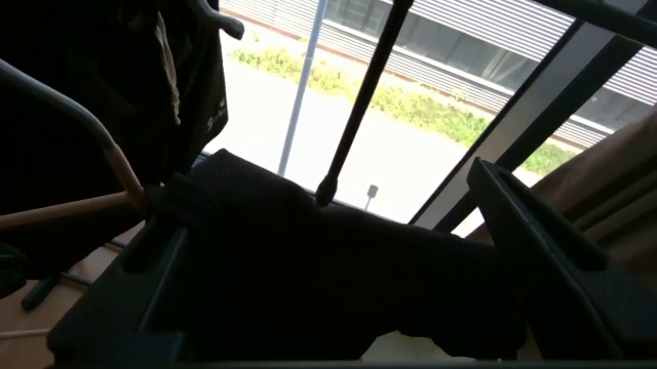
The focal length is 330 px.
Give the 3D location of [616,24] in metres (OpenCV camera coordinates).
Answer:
(0.326, -0.183, 0.367)

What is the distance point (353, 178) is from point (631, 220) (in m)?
0.991

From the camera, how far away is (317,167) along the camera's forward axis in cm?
158.3

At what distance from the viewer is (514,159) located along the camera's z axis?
928 millimetres

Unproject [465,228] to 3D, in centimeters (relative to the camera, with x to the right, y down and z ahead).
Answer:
(54.8, 16.5, 130.3)

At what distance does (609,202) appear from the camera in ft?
2.721

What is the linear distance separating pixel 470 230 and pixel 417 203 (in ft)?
1.009

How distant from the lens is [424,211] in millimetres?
1420

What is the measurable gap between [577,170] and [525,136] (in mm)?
174

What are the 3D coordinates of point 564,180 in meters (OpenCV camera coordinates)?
(0.663, -0.015, 0.915)

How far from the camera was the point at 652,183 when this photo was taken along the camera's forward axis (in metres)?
0.751

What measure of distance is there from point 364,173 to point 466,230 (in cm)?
49.5

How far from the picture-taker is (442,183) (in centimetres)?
133.8

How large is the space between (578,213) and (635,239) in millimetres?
128

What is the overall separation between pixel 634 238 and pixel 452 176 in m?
0.561

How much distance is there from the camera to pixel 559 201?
0.920m

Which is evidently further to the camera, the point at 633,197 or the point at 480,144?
the point at 480,144

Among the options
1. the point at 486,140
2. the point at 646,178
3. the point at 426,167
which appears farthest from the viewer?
the point at 426,167

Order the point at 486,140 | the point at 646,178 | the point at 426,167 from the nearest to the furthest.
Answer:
1. the point at 646,178
2. the point at 486,140
3. the point at 426,167

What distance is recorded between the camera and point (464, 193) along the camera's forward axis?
111.0 cm

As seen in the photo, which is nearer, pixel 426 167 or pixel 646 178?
pixel 646 178

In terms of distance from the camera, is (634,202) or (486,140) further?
(486,140)

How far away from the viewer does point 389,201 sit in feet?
5.232
